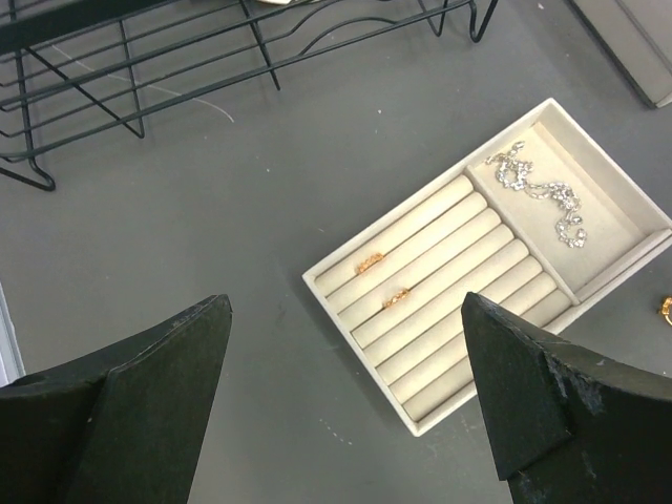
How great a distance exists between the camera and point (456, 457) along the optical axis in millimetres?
284

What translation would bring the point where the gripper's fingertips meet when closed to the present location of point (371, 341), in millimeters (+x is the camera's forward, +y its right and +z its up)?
(140, 20, -44)

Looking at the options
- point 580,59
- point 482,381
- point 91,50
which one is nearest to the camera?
point 482,381

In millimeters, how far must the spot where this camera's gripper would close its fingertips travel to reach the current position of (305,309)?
169

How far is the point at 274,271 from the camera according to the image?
1.057 ft

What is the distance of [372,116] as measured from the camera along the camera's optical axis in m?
0.342

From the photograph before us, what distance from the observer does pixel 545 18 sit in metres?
0.348

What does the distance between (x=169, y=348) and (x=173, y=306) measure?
9.50 inches

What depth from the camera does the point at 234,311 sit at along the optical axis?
318 millimetres

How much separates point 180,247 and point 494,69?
0.299m

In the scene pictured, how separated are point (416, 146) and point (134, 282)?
25.4 cm

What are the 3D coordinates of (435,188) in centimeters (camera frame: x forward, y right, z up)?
(30.4, 6.9, 4.8)

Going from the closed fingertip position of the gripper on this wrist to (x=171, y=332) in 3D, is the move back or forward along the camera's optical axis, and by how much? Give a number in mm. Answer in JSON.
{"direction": "back", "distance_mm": 43}

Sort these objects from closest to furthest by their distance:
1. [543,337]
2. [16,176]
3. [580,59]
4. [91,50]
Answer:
[543,337], [16,176], [580,59], [91,50]

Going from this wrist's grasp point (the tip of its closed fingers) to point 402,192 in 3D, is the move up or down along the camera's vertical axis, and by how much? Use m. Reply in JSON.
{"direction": "up", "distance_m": 0.067}

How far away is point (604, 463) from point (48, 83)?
1.544 feet

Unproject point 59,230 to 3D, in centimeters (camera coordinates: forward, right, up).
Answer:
(34.5, -23.9, 1.9)

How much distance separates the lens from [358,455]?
290 millimetres

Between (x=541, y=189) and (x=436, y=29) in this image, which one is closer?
(x=541, y=189)

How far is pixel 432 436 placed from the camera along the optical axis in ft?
0.944

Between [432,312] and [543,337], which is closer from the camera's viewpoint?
[543,337]

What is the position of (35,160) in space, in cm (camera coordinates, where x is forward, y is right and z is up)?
(35.8, -27.1, 8.2)

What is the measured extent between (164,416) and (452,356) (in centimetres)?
22.4

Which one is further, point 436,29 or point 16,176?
point 436,29

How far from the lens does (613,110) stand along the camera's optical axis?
0.326 m

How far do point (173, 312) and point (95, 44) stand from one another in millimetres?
262

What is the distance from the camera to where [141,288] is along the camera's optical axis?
1.076ft
